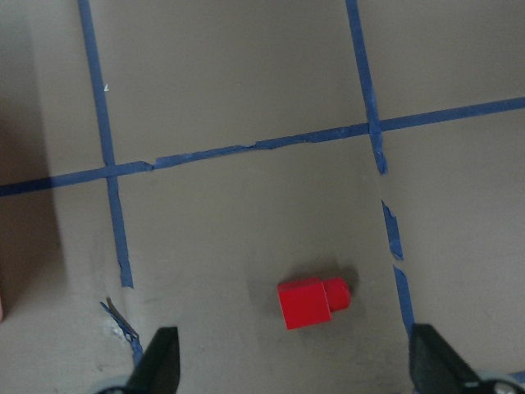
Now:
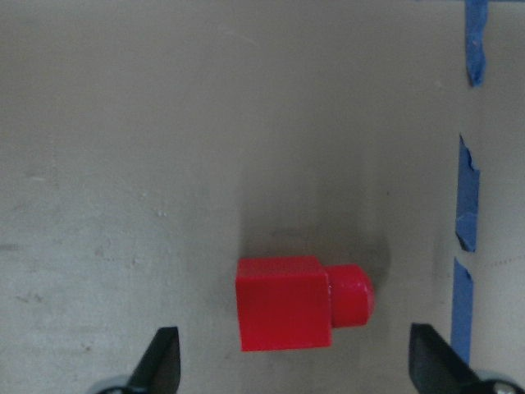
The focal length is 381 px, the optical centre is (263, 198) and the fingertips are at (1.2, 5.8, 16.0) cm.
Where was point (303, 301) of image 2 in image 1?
[313, 299]
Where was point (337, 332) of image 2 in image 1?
[335, 314]
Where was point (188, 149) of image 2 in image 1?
[241, 232]
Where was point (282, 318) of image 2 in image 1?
[304, 309]
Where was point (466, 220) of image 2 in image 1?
[394, 243]
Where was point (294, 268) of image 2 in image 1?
[306, 284]
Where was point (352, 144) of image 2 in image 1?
[325, 215]
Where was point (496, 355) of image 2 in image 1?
[429, 315]
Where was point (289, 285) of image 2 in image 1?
[305, 292]
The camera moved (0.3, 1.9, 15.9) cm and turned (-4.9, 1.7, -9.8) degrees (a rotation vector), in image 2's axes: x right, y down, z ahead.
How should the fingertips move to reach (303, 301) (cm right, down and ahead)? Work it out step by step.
Same point in image 1: (313, 299)
Lens distortion: small
With the camera's turn undone = (313, 299) rotated by (4.9, -1.7, 9.8) degrees = (286, 271)
Parallax in y = 271 - 301 = -30 px
Pixels from centre = 271 - 198 = 73 px
Depth = (focal length × move down - pixels from centre × move ahead) / parallax = (381 × 1.9 - 73 × 15.9) / (-30) = (723.9 - 1160.7) / (-30) = -436.8 / (-30) = 14.6 cm
Right of the camera = (x - centre x) × depth / focal length = (303 - 263) × 14.6 / 381 = 1.5 cm
Down from the camera = (y - centre y) × depth / focal length = (301 - 198) × 14.6 / 381 = 3.9 cm
From the fingertips = (right, down, depth) - fingertips = (1.5, 3.9, 14.6) - (1.2, 5.8, 16.0) = (0.3, -1.9, -1.4) cm
Between the fingers? no
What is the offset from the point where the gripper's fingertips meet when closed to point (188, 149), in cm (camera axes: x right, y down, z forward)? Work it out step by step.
Same point in image 1: (241, 232)
Lens distortion: small
With the camera's turn undone = (241, 232) rotated by (4.9, -1.7, 9.8) degrees = (227, 194)
Parallax in y = 194 - 149 = 45 px
Pixels from centre = 194 - 198 = -4 px
Depth = (focal length × move down - pixels from centre × move ahead) / parallax = (381 × 1.9 - (-4) × 15.9) / 45 = (723.9 - (-63.6)) / 45 = 787.5 / 45 = 17.5 cm
Right of the camera = (x - centre x) × depth / focal length = (188 - 263) × 17.5 / 381 = -3.4 cm
Down from the camera = (y - centre y) × depth / focal length = (149 - 198) × 17.5 / 381 = -2.3 cm
From the fingertips = (right, down, depth) - fingertips = (-3.4, -2.3, 17.5) - (1.2, 5.8, 16.0) = (-4.6, -8.1, 1.5) cm
Between the fingers? no
